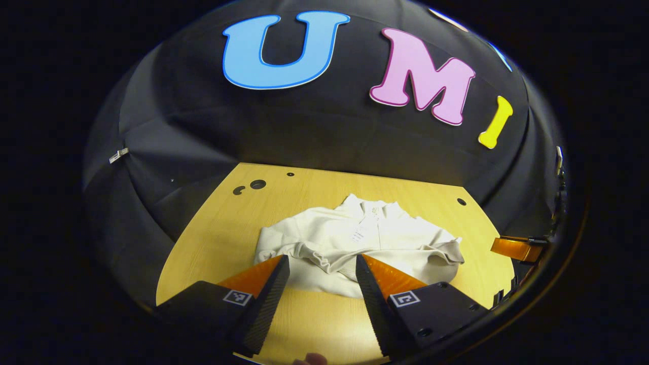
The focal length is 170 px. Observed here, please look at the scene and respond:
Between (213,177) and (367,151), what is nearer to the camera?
(367,151)

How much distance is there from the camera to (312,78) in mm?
251

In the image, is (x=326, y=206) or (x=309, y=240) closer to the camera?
(x=309, y=240)

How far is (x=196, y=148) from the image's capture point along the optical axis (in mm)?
424

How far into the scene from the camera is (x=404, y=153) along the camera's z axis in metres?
0.453

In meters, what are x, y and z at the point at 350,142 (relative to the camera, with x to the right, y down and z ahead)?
(0.074, -0.136, 0.435)

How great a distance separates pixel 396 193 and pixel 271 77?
587mm

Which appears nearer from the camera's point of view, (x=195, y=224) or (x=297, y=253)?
(x=297, y=253)

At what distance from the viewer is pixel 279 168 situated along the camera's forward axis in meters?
0.662

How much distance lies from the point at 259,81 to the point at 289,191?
397 mm

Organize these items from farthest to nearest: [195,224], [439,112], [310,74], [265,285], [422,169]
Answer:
[422,169]
[195,224]
[439,112]
[310,74]
[265,285]

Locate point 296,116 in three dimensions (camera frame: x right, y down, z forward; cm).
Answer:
(-6.5, -19.2, 35.9)

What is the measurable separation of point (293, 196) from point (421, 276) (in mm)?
455

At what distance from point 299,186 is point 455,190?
77.1 centimetres

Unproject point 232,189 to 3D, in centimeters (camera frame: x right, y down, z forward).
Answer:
(-33.1, 1.5, 52.8)

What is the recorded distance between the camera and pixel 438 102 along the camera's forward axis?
26.8 centimetres

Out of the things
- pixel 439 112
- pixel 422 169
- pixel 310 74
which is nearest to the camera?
pixel 310 74

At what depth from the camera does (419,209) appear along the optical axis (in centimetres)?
51.3

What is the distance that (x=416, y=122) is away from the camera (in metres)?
0.343

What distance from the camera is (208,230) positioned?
0.365 metres

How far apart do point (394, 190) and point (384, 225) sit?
0.725 feet

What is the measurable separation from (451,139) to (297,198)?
0.543m

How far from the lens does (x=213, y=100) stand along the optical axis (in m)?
0.287
